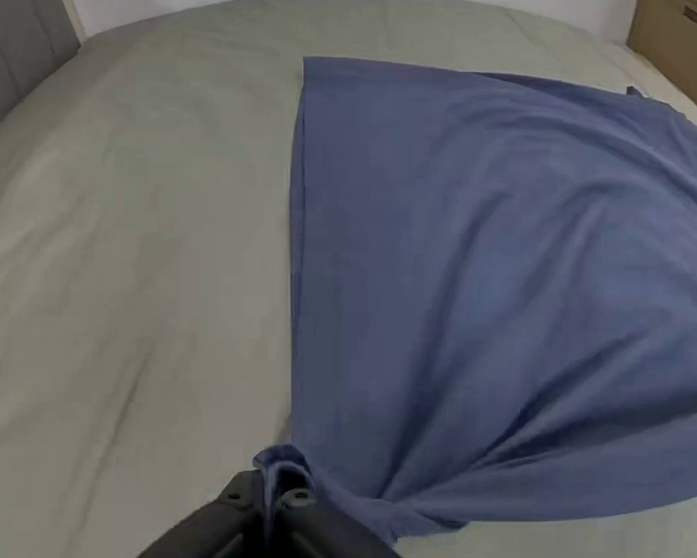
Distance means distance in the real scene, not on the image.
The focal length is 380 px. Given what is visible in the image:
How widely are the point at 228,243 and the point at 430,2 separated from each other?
2.602ft

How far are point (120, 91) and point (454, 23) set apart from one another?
1.846 ft

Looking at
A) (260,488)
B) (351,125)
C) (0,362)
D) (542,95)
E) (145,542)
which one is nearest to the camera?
(260,488)

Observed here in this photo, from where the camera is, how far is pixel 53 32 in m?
0.536

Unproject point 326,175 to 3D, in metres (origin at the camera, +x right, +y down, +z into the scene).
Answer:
(-0.014, -0.075, 0.269)

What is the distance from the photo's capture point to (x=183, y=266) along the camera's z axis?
0.710 ft

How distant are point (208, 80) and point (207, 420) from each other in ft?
1.292

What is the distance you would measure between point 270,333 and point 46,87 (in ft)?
2.218

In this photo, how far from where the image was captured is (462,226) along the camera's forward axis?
23.6 centimetres

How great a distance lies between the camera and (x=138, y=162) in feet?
0.940

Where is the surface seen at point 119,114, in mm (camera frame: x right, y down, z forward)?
(-246, -196, 350)

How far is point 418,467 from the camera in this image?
0.477ft

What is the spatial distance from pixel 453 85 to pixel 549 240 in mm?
228

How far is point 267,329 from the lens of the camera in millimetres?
193

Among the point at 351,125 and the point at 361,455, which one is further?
the point at 351,125

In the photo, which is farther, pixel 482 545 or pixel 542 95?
pixel 542 95

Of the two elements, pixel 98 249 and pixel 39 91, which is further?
pixel 39 91

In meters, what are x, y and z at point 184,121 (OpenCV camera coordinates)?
(-0.152, -0.159, 0.327)

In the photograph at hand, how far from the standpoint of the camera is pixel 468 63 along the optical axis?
0.442 meters

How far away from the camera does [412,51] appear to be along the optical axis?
456mm

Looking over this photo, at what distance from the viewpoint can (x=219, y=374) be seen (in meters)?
0.176

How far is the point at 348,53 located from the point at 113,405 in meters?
0.468

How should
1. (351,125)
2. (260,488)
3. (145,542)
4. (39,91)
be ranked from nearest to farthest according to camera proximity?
(260,488)
(145,542)
(351,125)
(39,91)
